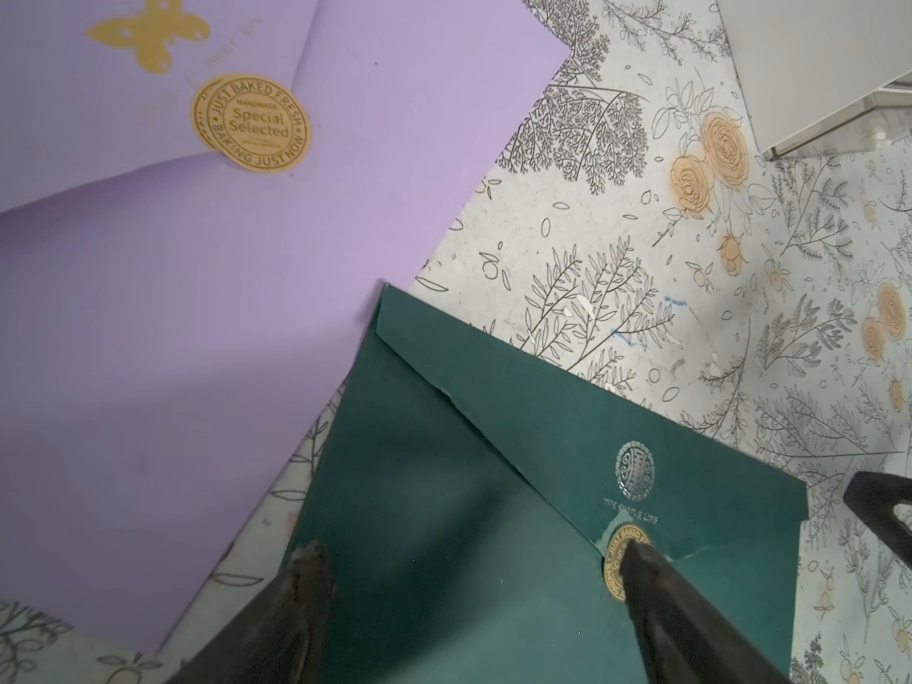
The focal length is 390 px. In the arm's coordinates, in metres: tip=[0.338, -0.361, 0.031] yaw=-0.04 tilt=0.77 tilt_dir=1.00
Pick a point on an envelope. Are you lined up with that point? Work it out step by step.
Envelope: at (472, 495)
Going straight down, the gripper lands at: (445, 542)
Gap right in the picture ≈ 0.009 m
Gap up in the picture ≈ 0.011 m
Picture right, in the arm's axes = (cos(yaw), sin(yaw)) = (cos(-0.04), sin(-0.04)) = (0.999, -0.040)
Picture up, in the arm's axes = (-sin(yaw), cos(yaw)) = (0.040, 0.999)
Move = gap right × picture right + gap up × picture up = 0.009 × (0.999, -0.040) + 0.011 × (0.040, 0.999) = (0.009, 0.011) m
Target = tip + move = (0.338, -0.361) + (0.009, 0.011) = (0.347, -0.350) m
Distance to move = √(0.009² + 0.011²) = 0.014 m
Lined up (within 0.02 m)? 0.014 < 0.02, so yes
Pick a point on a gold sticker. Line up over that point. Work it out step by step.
Gold sticker: at (248, 115)
Going straight down, the gripper lands at: (445, 542)
Gap right in the picture ≈ -0.057 m
Gap up in the picture ≈ 0.107 m
Picture right, in the arm's axes = (cos(yaw), sin(yaw)) = (cos(-0.04), sin(-0.04)) = (0.999, -0.040)
Picture up, in the arm's axes = (-sin(yaw), cos(yaw)) = (0.040, 0.999)
Move = gap right × picture right + gap up × picture up = -0.057 × (0.999, -0.040) + 0.107 × (0.040, 0.999) = (-0.053, 0.109) m
Target = tip + move = (0.338, -0.361) + (-0.053, 0.109) = (0.285, -0.252) m
Distance to move = √((-0.053)² + 0.109²) = 0.121 m
Lined up already (within 0.02 m)? 0.121 ≥ 0.02, so no
